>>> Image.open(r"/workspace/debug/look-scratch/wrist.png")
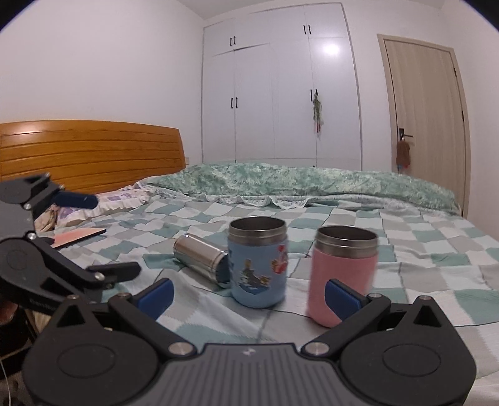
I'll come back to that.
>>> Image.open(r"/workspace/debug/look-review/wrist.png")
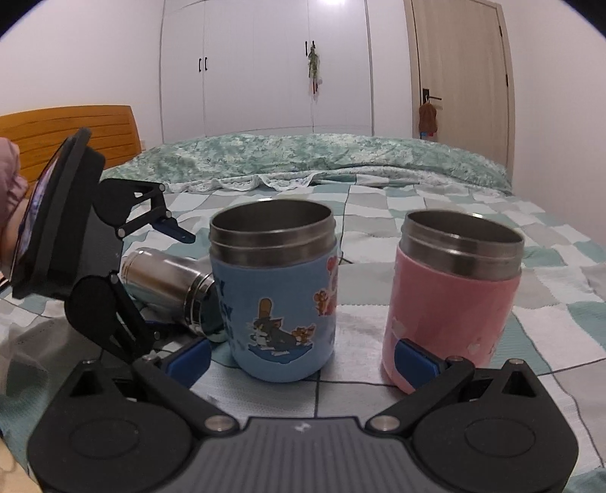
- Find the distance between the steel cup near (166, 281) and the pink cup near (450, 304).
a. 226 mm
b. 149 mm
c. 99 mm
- a.
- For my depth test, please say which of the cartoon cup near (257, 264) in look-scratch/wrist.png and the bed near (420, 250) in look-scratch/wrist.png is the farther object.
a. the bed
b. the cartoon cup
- a.
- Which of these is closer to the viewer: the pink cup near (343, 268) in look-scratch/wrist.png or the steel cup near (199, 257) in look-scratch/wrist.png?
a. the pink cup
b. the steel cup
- a.
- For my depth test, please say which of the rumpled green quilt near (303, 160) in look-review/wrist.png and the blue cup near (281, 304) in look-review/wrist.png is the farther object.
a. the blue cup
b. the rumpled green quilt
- b.
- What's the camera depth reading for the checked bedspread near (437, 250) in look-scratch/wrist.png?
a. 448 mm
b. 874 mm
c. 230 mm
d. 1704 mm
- a.
